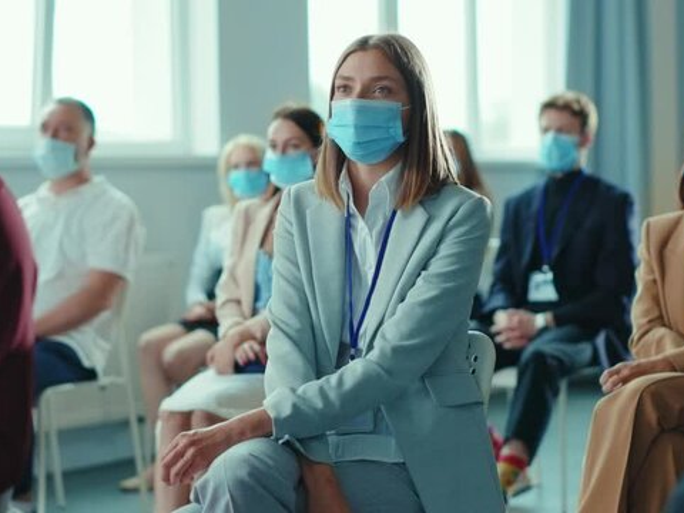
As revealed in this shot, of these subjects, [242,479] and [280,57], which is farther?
[280,57]

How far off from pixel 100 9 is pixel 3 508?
401cm

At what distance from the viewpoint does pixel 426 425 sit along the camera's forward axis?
7.17ft

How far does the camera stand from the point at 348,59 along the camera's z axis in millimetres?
2424

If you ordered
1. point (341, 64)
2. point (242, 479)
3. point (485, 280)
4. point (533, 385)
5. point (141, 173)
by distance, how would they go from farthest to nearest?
point (485, 280) → point (141, 173) → point (533, 385) → point (341, 64) → point (242, 479)

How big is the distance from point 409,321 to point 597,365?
2.05 metres

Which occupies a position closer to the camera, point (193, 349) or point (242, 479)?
point (242, 479)

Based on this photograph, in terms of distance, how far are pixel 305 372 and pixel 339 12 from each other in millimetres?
4219

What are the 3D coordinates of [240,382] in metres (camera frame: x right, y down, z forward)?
(-0.27, 0.33, 3.28)

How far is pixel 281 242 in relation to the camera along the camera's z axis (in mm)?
2404

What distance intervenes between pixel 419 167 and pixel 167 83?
3.18 meters

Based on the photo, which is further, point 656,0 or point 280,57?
point 656,0

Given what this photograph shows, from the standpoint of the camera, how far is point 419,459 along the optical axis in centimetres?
216

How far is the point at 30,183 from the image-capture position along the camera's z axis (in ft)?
15.0

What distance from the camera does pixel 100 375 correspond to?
3.90 m

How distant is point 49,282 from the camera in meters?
3.98

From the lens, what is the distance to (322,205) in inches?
93.3

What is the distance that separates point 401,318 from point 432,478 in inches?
11.3

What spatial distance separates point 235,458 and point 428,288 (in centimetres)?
47

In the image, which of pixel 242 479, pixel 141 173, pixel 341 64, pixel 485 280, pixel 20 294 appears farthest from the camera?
pixel 485 280

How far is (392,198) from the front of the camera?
2.34 m

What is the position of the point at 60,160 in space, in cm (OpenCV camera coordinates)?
(-92, -31, 405)

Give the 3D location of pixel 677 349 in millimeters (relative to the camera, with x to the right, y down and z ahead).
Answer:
(837, 233, 3091)
